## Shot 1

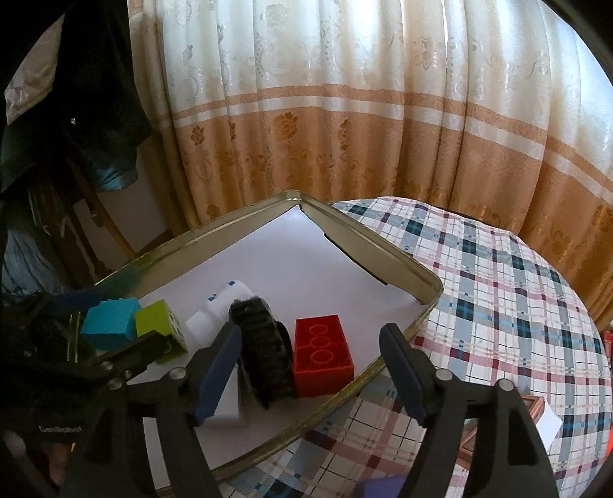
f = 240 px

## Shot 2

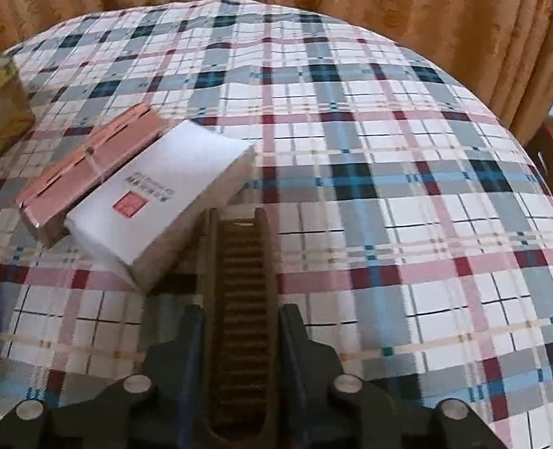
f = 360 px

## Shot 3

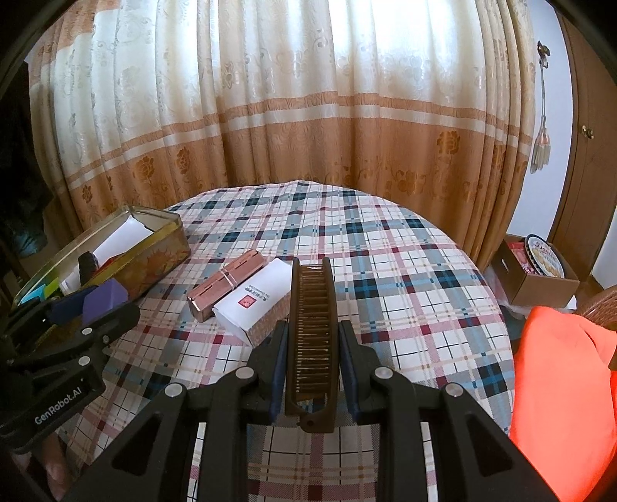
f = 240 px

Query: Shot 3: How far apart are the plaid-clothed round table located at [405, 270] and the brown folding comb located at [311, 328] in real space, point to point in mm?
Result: around 143mm
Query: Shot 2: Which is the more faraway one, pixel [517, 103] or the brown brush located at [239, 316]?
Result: pixel [517, 103]
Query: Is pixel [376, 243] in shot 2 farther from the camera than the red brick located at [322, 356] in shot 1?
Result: yes
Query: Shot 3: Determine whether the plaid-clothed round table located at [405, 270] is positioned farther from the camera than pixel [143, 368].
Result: yes
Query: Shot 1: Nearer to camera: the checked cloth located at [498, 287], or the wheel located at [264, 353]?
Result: the wheel
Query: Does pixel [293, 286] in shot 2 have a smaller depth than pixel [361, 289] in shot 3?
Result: yes
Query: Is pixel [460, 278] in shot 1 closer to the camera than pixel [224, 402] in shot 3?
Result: no
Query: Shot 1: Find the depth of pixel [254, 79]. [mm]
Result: around 503mm
